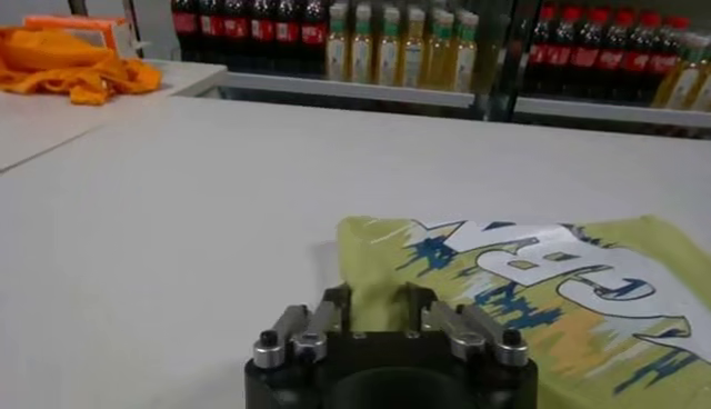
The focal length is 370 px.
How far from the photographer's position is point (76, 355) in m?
0.188

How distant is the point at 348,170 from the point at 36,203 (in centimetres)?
27.8

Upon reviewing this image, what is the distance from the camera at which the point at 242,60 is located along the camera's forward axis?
104.6cm

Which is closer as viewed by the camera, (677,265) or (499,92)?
(677,265)

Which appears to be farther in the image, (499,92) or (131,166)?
(499,92)

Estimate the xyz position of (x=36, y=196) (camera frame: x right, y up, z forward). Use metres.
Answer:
(-0.275, 0.012, 0.312)

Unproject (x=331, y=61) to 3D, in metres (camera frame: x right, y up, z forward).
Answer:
(-0.068, 0.418, 1.031)

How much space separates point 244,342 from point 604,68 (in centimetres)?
119.6

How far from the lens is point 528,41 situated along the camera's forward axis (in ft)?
2.914

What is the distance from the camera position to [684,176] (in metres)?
0.453

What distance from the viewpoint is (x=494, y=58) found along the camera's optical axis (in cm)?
92.7

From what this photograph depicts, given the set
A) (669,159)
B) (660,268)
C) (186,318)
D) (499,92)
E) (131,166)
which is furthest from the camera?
(499,92)

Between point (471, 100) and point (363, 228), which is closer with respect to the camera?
point (363, 228)

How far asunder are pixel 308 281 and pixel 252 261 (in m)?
0.045

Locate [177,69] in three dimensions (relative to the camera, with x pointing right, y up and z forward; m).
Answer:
(-0.375, 0.296, 0.765)

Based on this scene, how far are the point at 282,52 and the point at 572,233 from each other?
3.126 ft

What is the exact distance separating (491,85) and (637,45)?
0.423 metres

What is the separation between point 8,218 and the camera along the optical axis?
0.282m

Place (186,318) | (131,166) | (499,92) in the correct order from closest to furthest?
1. (186,318)
2. (131,166)
3. (499,92)

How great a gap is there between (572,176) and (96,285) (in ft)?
1.550

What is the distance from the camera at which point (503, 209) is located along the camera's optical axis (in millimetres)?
353

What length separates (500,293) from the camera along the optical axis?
241 mm

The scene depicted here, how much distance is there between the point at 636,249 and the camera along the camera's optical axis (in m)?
0.278
